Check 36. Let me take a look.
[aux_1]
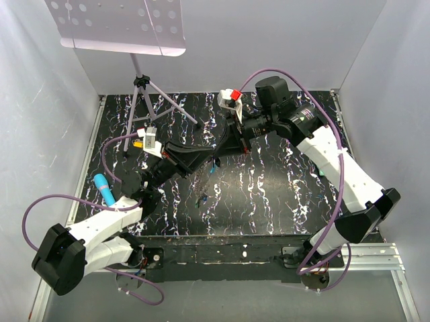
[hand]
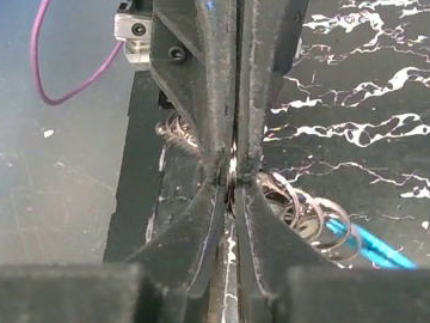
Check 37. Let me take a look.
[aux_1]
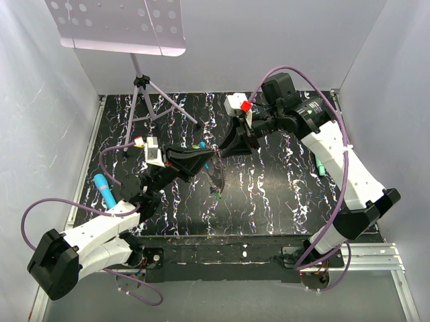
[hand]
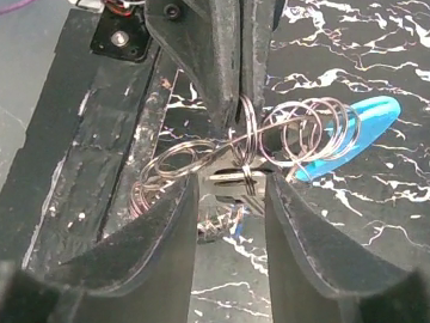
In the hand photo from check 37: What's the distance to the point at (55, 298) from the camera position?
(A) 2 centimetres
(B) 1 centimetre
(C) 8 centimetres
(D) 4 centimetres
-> D
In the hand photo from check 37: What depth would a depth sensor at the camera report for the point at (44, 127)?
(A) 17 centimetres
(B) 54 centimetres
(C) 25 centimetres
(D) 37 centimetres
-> B
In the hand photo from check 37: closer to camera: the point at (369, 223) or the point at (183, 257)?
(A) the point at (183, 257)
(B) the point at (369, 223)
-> A
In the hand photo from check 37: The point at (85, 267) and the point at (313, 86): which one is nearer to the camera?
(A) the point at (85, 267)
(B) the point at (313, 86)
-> A
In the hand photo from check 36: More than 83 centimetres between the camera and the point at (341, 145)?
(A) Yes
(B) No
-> B
